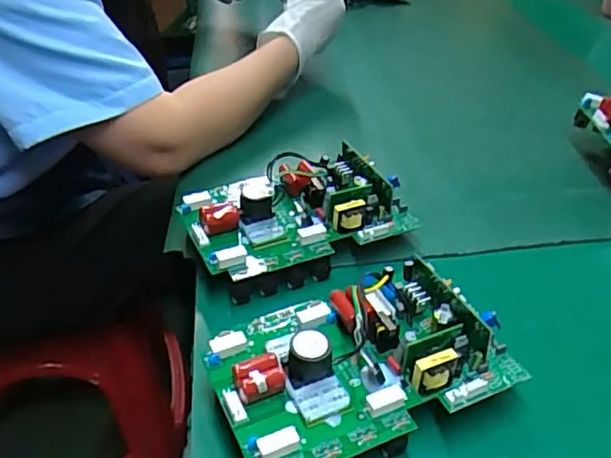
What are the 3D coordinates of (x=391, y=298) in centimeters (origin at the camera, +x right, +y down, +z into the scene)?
(5.9, 4.8, 42.4)

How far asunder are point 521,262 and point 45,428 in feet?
3.274

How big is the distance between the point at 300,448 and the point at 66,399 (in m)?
0.963

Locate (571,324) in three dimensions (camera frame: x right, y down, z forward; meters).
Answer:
(0.197, 0.071, 0.455)

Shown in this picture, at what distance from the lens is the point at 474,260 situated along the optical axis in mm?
511

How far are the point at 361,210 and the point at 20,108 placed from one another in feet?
1.015

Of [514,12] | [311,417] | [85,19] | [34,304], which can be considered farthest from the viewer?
[514,12]

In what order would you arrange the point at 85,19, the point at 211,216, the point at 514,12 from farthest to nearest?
the point at 514,12, the point at 85,19, the point at 211,216

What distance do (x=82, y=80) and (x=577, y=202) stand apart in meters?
0.470

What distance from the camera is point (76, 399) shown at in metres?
1.165

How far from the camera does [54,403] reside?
45.68 inches

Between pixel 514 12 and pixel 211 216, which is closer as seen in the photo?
pixel 211 216

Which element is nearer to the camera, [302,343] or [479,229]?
[302,343]

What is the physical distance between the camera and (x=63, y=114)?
53.9 cm

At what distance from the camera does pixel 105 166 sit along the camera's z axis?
79.9 centimetres

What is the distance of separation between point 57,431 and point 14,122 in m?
0.821

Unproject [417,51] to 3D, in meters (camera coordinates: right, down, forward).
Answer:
(0.175, -0.277, 0.952)

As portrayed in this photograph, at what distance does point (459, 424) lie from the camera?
38.7 centimetres

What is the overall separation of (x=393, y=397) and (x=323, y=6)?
0.532 m

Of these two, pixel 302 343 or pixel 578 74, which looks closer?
pixel 302 343

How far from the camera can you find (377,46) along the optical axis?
939 millimetres

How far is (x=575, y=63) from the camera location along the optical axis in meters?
1.070

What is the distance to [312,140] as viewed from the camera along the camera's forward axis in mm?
691
